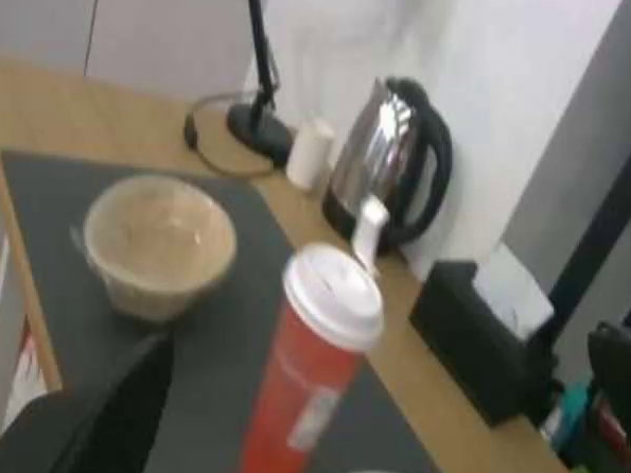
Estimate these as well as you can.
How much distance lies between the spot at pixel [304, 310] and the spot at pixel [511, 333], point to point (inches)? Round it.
approximately 20in

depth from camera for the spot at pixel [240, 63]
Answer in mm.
approximately 1519mm

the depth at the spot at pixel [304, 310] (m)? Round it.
approximately 0.40m

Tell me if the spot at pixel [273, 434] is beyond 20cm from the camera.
yes

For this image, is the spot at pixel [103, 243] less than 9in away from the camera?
no

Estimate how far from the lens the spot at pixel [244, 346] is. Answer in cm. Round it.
approximately 64cm

